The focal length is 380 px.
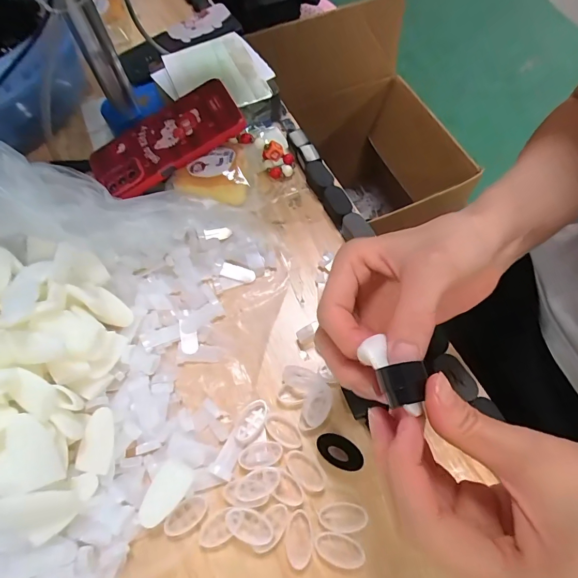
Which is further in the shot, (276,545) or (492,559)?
(276,545)

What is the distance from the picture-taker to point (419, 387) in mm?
172

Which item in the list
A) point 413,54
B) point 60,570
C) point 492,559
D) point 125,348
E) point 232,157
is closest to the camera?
point 492,559

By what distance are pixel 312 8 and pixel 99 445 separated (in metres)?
1.04

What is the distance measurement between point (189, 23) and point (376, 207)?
0.80 metres

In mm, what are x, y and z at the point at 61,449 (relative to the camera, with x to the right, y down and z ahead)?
(-152, 107, 256)

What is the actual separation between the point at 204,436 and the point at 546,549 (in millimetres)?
220

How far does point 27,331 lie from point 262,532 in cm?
20.9

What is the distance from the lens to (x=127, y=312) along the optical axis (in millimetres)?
330

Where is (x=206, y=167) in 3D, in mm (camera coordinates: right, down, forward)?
(-80, -118, 370)

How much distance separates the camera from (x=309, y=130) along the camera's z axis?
94.6 centimetres

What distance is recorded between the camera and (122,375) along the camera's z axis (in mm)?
312

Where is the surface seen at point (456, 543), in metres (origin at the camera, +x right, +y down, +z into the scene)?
(0.062, 0.095, 0.143)

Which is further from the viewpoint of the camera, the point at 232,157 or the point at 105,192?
the point at 232,157

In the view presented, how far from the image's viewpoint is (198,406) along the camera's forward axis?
0.997ft

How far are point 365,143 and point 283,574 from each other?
104.3 centimetres

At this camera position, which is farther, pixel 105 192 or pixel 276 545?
pixel 105 192

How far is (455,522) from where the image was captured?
14.8cm

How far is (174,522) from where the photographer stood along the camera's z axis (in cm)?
26.4

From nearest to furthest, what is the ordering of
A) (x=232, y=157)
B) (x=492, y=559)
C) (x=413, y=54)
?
1. (x=492, y=559)
2. (x=232, y=157)
3. (x=413, y=54)

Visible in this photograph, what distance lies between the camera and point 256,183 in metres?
0.40

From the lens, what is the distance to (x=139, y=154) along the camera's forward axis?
1.267ft

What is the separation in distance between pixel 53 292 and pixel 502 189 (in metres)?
0.32
